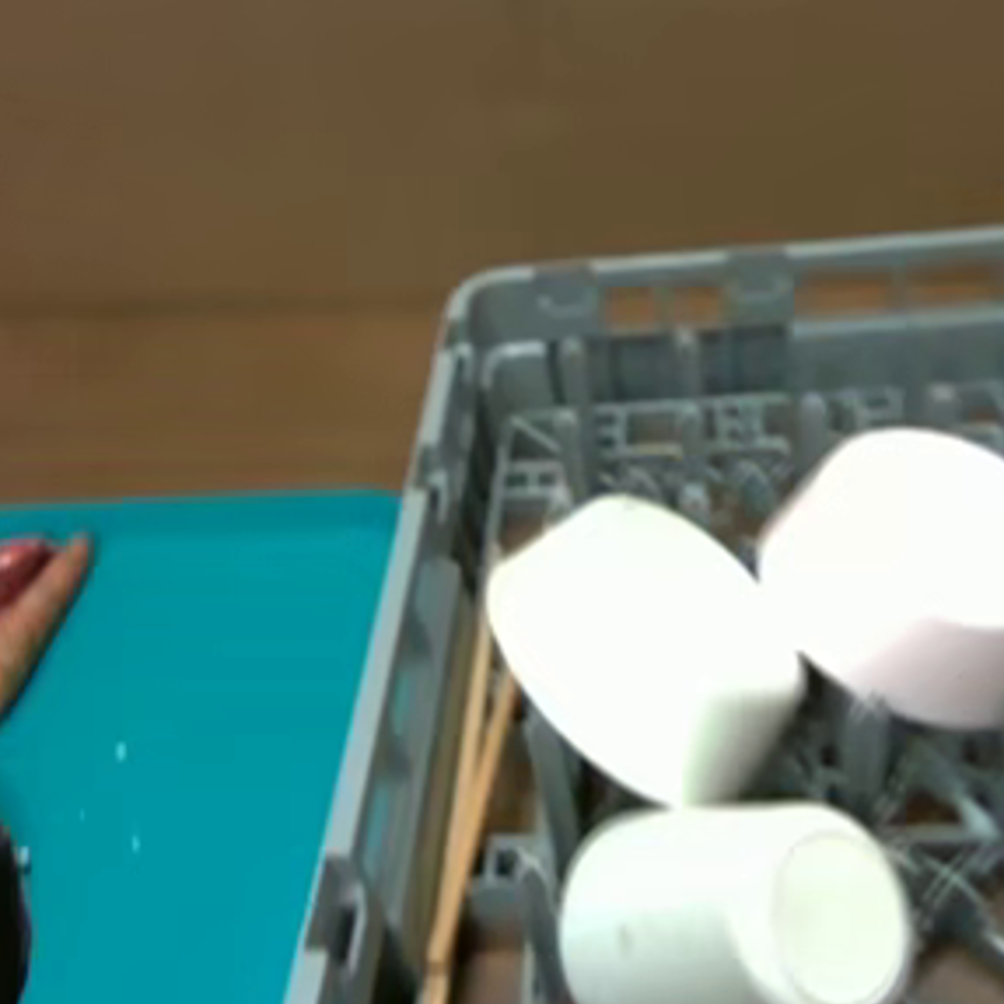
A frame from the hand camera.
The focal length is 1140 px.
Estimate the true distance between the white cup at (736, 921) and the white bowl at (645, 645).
Just about 10 centimetres.
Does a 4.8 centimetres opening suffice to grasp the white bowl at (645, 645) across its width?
no
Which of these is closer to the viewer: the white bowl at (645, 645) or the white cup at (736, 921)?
The white cup.
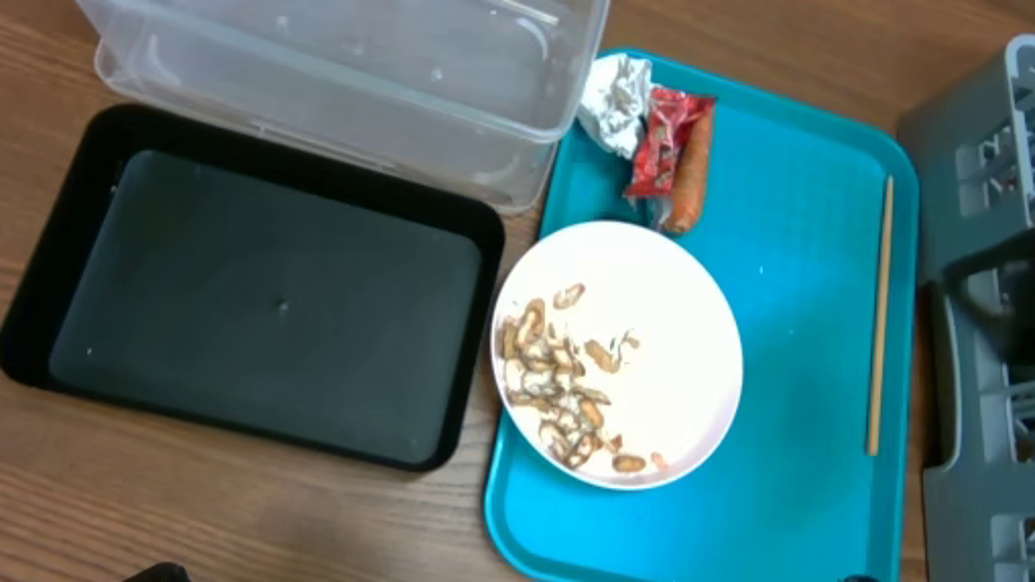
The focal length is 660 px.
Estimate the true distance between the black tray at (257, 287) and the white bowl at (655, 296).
Just about 28 centimetres.
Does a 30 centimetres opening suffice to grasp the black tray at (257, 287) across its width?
yes
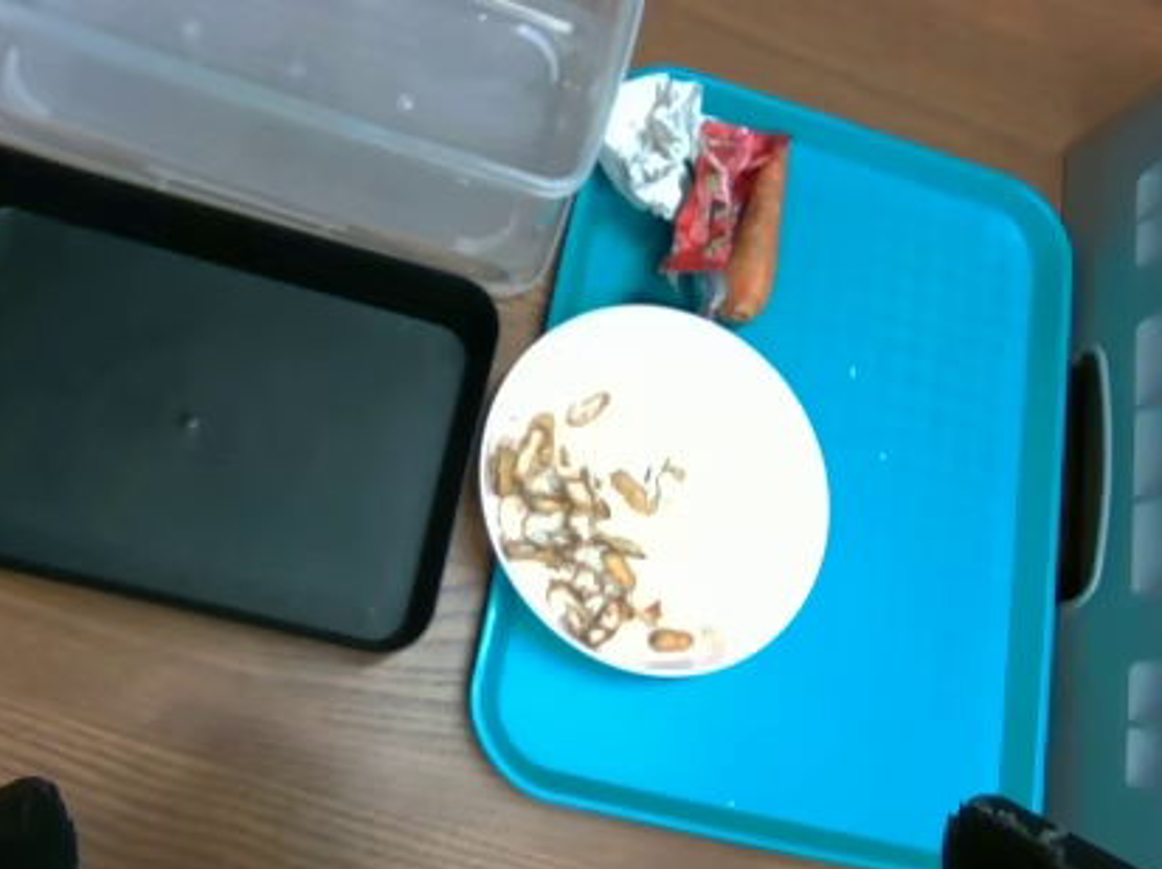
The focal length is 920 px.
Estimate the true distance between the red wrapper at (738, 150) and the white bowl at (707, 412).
Just about 15 centimetres.
